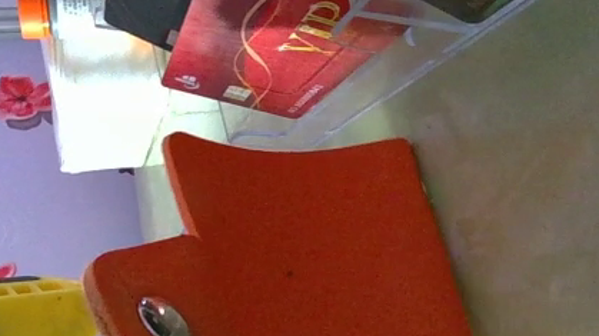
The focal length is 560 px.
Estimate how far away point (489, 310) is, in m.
0.13
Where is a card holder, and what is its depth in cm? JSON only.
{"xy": [336, 269], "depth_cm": 12.3}
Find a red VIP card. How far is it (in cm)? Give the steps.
Location: (272, 47)
Opposite edges: (188, 12), (357, 67)
Size in pixels = √((357 - 188)² + (67 - 12)²) = 178 px
Real size ≈ 5.3 cm
Depth = focal length · real size / size in pixels = 560 · 5.3 / 178 = 16.7 cm
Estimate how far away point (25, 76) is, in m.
0.83
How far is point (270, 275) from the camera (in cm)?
11.6
